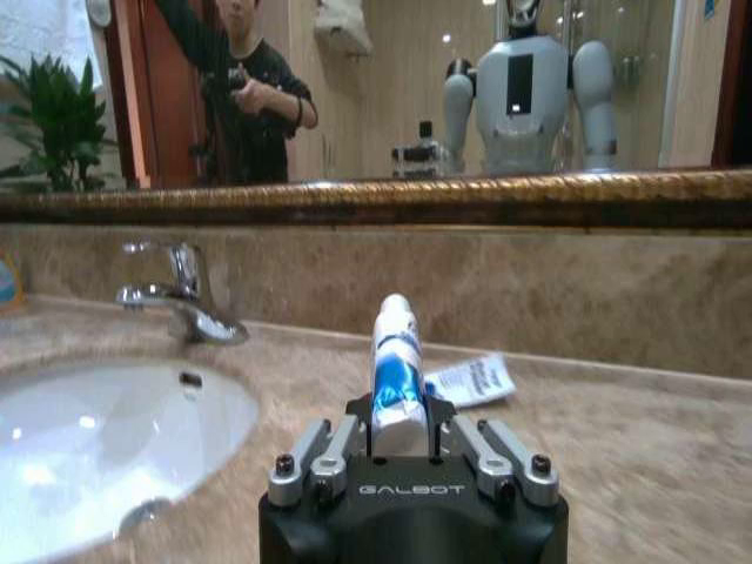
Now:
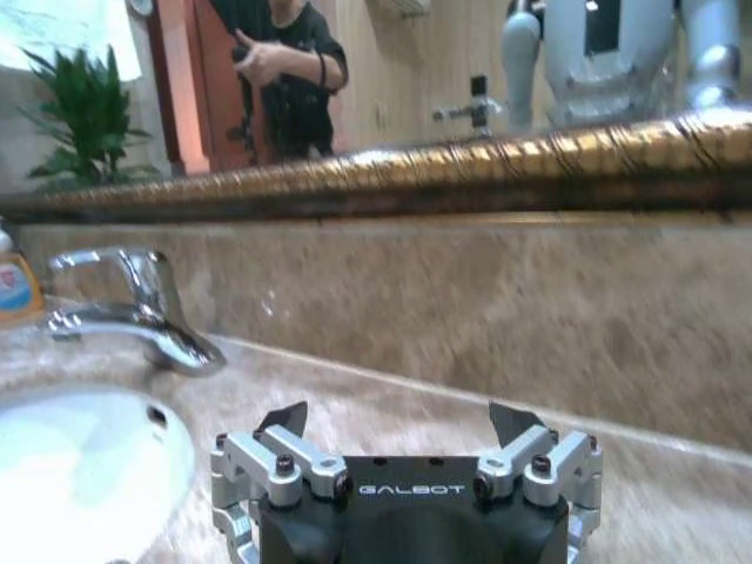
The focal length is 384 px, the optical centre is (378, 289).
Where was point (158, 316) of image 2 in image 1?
[195, 297]
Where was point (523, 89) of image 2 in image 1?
[459, 135]
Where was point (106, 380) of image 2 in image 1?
[139, 353]
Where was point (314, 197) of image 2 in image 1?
[330, 209]
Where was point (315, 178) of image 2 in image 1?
[334, 194]
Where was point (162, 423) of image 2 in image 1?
[197, 385]
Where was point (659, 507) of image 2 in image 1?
[557, 386]
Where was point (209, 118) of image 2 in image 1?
[154, 130]
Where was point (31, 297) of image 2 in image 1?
[15, 293]
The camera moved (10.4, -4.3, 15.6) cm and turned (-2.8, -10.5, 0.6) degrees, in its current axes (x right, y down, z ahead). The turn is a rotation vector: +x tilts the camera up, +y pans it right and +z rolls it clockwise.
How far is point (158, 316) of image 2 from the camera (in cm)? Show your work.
Same point in image 1: (195, 297)
Lens distortion: small
Without the rotation = (195, 297) rotated by (2.8, 10.5, -0.6) degrees = (275, 280)
Parallax in x = 275 − 158 = 117 px
Pixels from centre = 275 − 378 = -103 px
Depth = (focal length × move right − pixels from centre × move ahead) ÷ parallax = (384 × 10.4 − (-103) × 15.6) ÷ 117 = (3993.6 − (-1606.8)) ÷ 117 = 5600.4 ÷ 117 = 47.9 cm
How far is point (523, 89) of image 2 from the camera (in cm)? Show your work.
Same point in image 1: (459, 135)
Lens distortion: small, but non-square pixels can throw off triangulation
Estimated depth ≈ 114.4 cm
